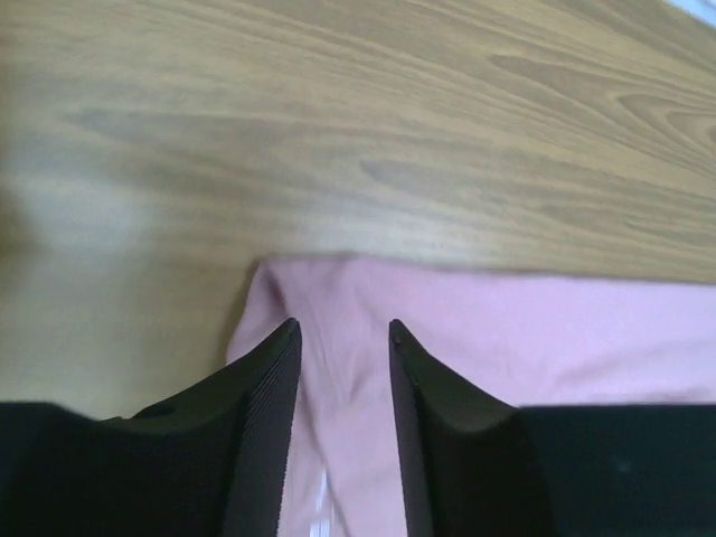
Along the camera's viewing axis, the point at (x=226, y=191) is 18.9cm out.
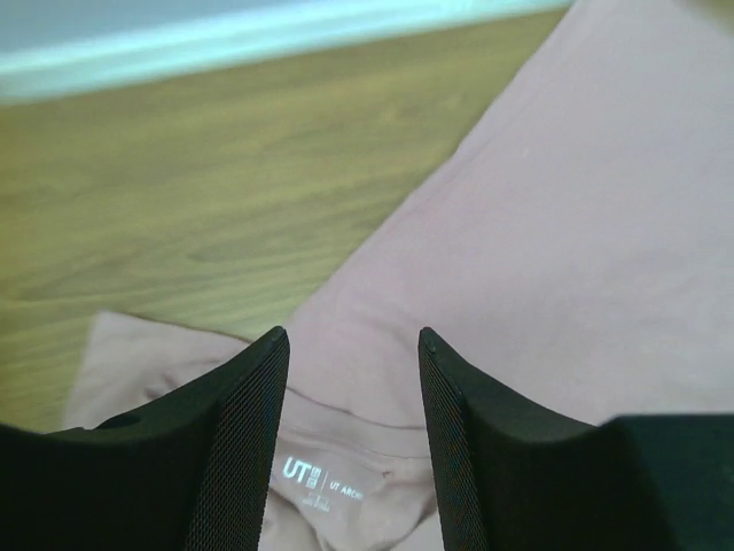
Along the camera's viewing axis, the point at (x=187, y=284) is 30.5cm out.
